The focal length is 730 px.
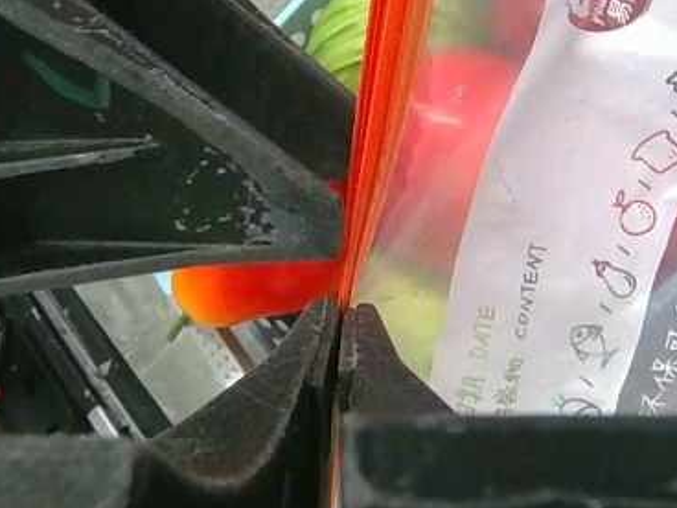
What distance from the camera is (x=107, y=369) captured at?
443 millimetres

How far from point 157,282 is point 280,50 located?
0.30 m

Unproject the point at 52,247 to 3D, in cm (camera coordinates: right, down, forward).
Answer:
(-5.6, -0.1, 14.5)

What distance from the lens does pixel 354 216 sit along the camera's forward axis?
0.14 metres

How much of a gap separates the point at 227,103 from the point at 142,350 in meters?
0.29

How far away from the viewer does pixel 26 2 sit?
0.12 meters

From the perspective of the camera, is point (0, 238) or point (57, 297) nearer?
point (0, 238)

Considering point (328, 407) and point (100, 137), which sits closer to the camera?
point (328, 407)

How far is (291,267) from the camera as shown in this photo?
26.4cm

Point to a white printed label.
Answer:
(598, 159)

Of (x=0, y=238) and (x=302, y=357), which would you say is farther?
(x=0, y=238)

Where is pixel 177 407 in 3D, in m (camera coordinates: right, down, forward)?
(-0.089, 0.085, 0.408)

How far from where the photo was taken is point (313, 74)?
0.538 ft

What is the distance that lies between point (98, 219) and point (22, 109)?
0.081 feet

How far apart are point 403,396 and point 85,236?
0.08 m

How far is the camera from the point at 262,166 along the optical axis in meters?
0.13

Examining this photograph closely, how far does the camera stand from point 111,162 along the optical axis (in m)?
0.14

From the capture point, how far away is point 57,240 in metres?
0.15
